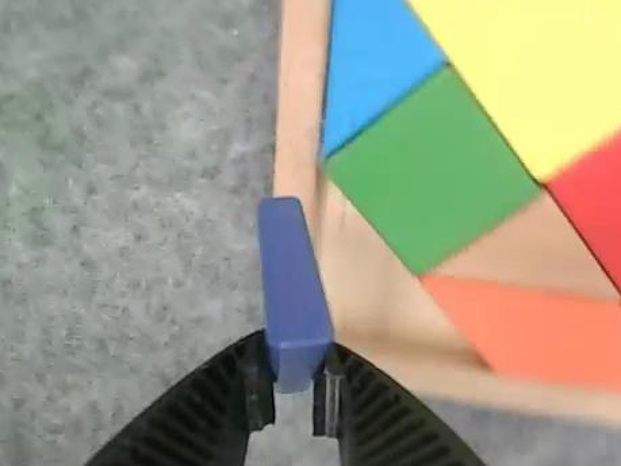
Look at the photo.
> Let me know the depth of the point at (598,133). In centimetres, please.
14.6 centimetres
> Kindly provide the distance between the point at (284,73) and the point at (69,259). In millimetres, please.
82 millimetres
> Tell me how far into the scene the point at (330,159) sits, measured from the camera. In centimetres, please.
15.0 centimetres
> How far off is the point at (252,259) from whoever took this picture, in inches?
6.8 inches
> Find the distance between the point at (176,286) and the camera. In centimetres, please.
17.8 centimetres
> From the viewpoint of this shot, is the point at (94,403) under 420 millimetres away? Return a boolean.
true
